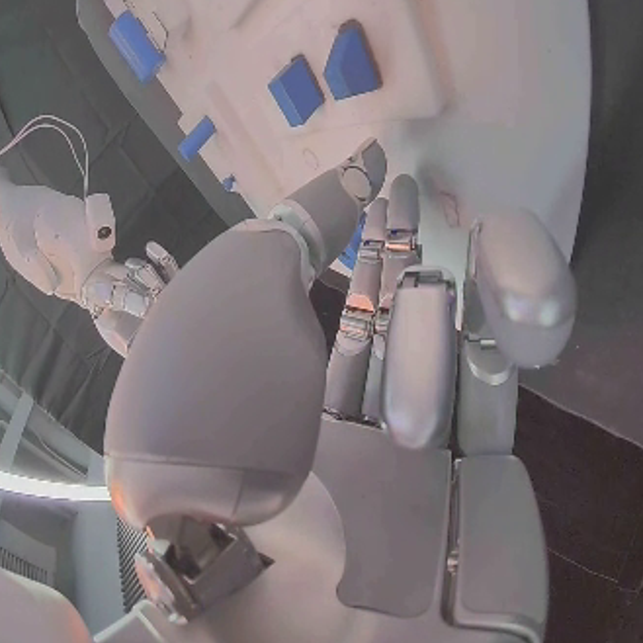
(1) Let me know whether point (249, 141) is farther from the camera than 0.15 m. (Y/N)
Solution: Y
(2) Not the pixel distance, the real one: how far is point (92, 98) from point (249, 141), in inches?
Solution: Approximately 46.7 in
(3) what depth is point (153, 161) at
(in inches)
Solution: Approximately 37.8 in
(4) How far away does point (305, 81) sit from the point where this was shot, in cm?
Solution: Approximately 10.2 cm
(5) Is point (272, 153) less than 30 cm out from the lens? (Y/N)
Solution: Y
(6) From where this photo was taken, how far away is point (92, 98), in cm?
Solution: Approximately 68.5 cm
